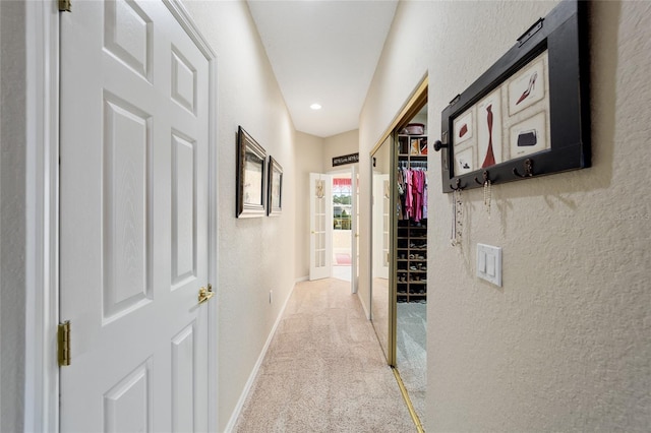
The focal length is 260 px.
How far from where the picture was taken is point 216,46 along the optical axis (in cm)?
134

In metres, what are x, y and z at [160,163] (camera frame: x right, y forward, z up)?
(-0.58, 0.90, 0.19)

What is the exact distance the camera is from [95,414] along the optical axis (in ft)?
2.18

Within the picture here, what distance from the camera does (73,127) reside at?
0.60 m

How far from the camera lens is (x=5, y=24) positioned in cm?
50

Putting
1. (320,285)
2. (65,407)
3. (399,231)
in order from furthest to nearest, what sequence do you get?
(320,285) > (399,231) > (65,407)

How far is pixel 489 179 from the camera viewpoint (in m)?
0.75

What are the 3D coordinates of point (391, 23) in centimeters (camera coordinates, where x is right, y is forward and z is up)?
(52, 203, 153)

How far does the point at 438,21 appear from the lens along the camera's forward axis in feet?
3.74

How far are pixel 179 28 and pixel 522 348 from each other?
5.18ft

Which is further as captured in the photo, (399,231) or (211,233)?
(399,231)

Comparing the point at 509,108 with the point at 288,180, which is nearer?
the point at 509,108

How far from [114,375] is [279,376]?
1.55 metres

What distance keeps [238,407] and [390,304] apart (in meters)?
1.33

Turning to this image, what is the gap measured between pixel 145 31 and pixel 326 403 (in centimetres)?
216

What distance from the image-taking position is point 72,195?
61 cm

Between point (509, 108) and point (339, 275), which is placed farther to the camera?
point (339, 275)

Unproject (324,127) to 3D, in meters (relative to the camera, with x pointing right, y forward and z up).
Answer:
(-0.01, 4.56, 1.59)

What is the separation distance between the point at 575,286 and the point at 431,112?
0.96 m

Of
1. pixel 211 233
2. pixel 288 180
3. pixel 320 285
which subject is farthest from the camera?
pixel 320 285

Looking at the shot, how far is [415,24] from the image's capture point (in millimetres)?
1452

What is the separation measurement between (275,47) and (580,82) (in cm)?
245

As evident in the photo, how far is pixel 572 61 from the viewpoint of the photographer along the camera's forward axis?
0.50 meters
